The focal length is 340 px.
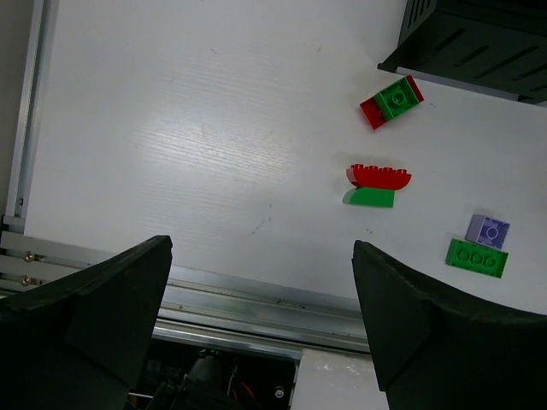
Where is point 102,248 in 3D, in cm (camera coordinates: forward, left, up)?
(38.3, 19.7, -4.6)

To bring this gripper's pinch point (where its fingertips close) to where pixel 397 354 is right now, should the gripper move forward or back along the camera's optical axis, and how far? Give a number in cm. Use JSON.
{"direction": "back", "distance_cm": 5.6}

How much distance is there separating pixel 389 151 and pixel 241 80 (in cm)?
18.5

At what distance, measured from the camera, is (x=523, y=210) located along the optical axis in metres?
0.391

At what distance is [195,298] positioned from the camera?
0.397 metres

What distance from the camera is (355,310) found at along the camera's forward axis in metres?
0.400

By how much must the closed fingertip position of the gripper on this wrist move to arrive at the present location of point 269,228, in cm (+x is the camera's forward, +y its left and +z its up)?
(23.6, -0.2, -0.7)

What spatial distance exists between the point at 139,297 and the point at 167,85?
31.4 cm

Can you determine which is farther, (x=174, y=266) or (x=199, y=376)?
(x=174, y=266)

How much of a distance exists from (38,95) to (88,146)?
8.3 centimetres

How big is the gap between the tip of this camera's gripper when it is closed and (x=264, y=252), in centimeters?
24.1

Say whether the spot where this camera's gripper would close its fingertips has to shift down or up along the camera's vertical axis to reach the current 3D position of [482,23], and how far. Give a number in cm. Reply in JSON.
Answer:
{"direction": "up", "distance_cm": 15.6}

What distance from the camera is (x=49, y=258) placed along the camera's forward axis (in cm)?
39.7

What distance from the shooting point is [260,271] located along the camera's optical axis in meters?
0.389

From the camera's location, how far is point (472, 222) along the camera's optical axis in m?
0.387

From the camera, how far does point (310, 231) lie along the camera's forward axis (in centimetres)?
38.7

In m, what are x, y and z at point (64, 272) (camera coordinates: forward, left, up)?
(0.396, 0.249, -0.077)

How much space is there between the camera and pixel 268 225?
0.385m

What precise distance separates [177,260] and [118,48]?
9.70 inches

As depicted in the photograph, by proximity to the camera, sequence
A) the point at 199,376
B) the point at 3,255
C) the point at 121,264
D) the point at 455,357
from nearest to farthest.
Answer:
the point at 455,357 → the point at 121,264 → the point at 199,376 → the point at 3,255

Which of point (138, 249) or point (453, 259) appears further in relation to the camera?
point (453, 259)

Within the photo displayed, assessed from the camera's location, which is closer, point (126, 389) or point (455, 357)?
point (455, 357)

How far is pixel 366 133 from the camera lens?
38.0 centimetres

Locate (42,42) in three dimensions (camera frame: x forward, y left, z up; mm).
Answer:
(371, 259, 186)

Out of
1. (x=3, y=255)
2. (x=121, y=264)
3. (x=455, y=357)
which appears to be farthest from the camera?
(x=3, y=255)

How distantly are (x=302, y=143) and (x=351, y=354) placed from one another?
0.840ft

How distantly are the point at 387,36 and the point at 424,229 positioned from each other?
0.223 metres
